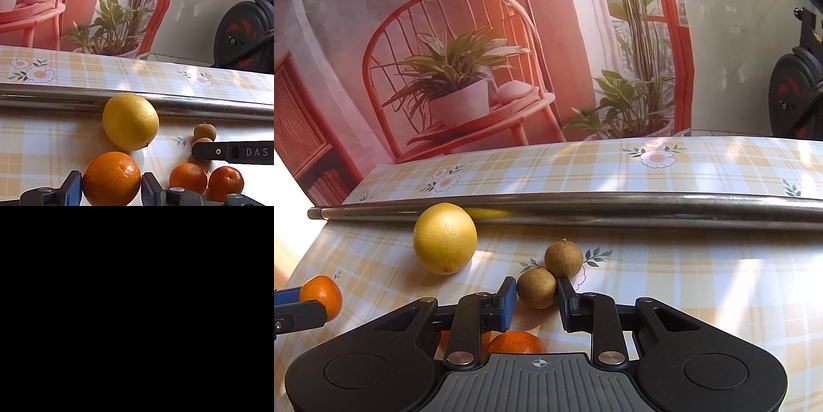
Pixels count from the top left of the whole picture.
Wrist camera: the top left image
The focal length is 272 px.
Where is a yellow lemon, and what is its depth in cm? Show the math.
Pixel: (130, 126)
Opposite edges: (108, 100), (150, 142)
Span in the image = √((150 − 108)² + (142 − 100)²) = 59 px
Real span ≈ 6.0 cm
Distance from the camera = focal length × real span / span in the image = 272 × 6.0 / 59 = 27.7 cm
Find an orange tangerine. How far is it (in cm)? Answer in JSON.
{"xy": [111, 180], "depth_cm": 13.7}
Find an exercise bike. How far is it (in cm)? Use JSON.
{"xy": [270, 27], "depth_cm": 102.6}
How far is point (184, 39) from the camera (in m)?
1.518
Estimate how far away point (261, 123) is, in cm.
38.8
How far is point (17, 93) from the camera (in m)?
0.282
